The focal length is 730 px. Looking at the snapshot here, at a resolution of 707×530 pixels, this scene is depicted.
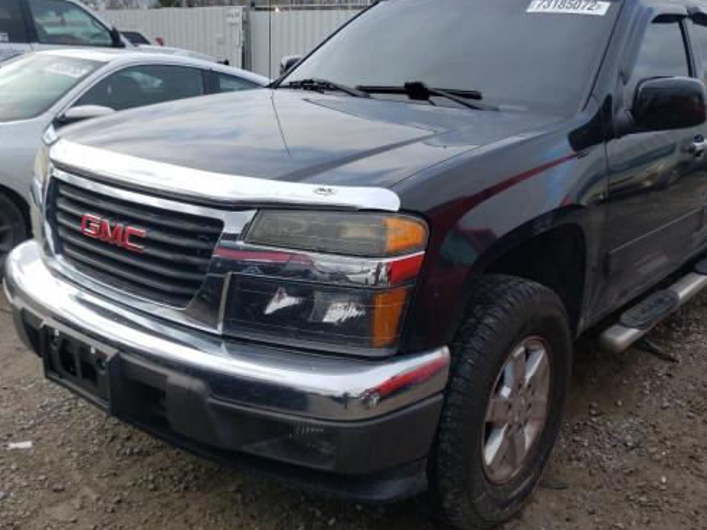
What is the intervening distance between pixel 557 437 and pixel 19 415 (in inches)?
91.4

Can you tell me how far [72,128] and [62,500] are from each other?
1370mm

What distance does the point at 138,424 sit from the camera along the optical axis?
2.25 metres

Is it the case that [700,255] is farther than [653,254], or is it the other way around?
[700,255]

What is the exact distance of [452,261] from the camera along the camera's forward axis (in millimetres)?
2060

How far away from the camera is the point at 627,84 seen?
9.88 feet

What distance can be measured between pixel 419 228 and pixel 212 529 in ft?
4.40

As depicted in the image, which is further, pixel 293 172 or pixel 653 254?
pixel 653 254

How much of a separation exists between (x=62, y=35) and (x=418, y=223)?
8698 millimetres

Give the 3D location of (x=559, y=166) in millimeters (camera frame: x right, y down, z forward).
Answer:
(711, -340, 2498)

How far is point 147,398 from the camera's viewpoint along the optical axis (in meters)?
2.21

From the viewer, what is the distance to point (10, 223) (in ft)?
16.3

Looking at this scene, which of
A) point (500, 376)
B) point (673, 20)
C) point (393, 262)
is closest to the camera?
point (393, 262)

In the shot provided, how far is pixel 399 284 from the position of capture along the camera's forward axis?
195 centimetres

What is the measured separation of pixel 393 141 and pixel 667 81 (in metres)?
1.22

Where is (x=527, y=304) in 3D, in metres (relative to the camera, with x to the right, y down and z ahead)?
(0.56, 0.13, 2.35)

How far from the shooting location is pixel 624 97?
2956 mm

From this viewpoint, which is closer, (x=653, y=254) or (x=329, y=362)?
(x=329, y=362)

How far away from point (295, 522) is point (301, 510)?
68 mm

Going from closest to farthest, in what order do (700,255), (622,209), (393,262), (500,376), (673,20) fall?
(393,262) → (500,376) → (622,209) → (673,20) → (700,255)

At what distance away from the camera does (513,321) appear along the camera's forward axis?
2.28 m

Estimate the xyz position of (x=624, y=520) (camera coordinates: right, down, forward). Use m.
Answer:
(0.99, 0.93, 2.63)

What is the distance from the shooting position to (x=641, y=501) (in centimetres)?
274
